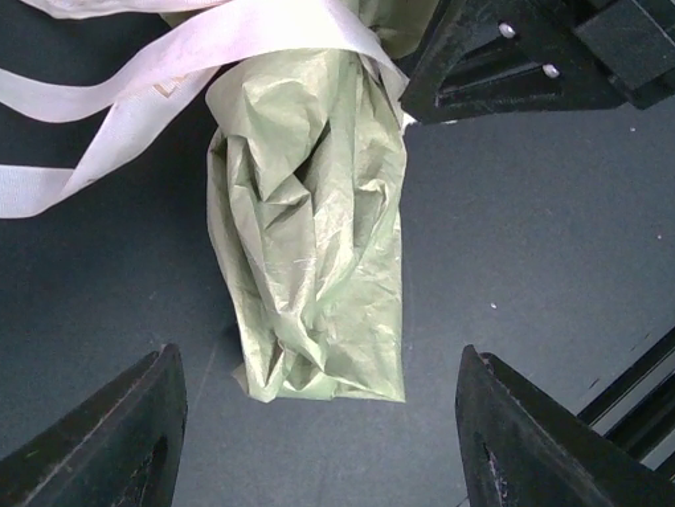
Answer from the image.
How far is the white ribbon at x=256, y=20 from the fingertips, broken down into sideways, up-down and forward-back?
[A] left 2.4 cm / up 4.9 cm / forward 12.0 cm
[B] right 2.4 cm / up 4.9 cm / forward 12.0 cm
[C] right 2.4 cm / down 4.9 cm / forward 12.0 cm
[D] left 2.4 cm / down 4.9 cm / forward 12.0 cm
A
